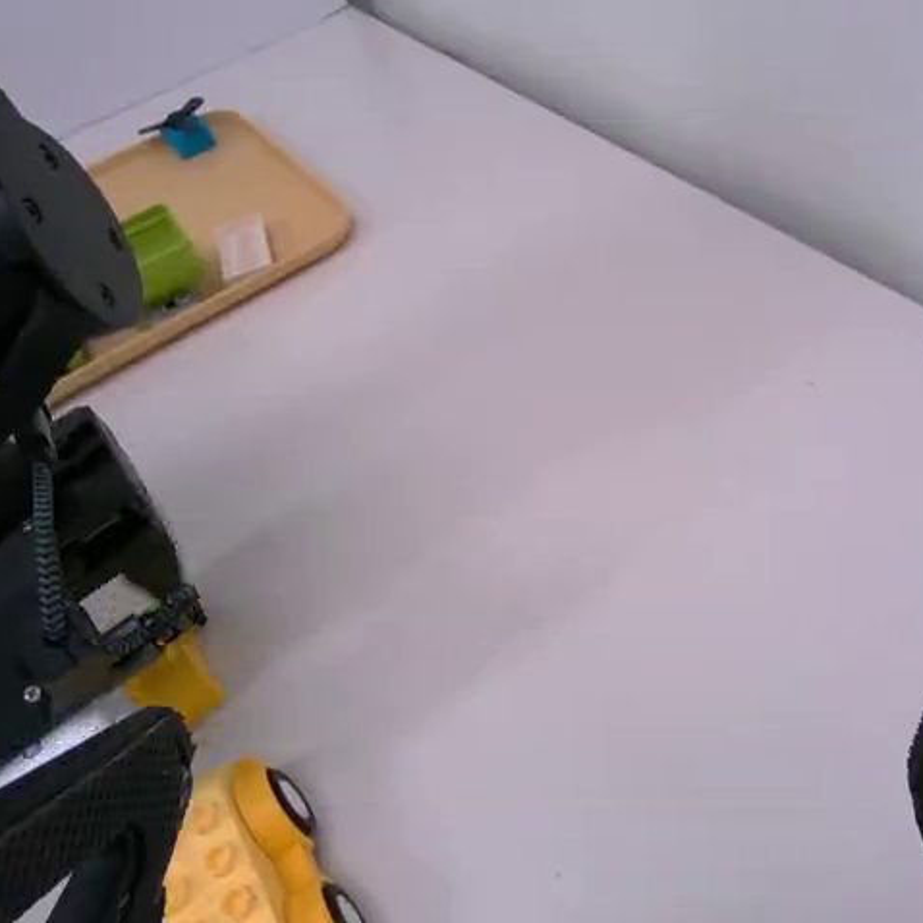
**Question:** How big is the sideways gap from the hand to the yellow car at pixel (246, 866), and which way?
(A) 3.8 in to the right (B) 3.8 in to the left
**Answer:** B

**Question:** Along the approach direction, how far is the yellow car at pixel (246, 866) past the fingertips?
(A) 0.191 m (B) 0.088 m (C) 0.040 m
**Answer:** B

